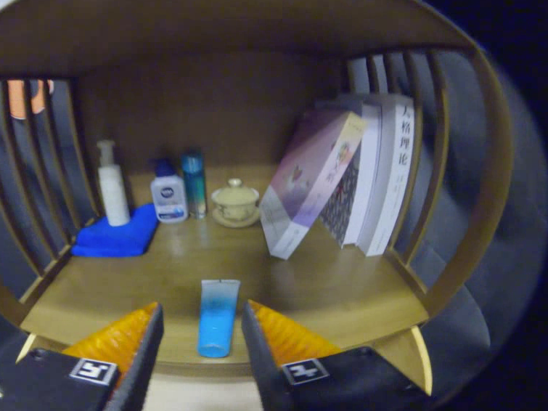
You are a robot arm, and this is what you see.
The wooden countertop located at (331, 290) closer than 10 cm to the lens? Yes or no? No
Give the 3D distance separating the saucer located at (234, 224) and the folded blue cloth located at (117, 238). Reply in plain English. It's about 19.8 cm.
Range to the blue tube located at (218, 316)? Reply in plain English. That's 19.7 cm.
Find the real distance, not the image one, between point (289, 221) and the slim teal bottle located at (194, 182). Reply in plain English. I'd say 19.8 cm.
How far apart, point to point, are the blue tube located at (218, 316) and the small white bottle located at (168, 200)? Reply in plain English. It comes to 26.5 cm.
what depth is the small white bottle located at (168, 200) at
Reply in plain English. It's roughly 38.2 cm from the lens.
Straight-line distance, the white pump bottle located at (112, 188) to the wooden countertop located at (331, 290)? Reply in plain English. Straight line: 39.9 cm.
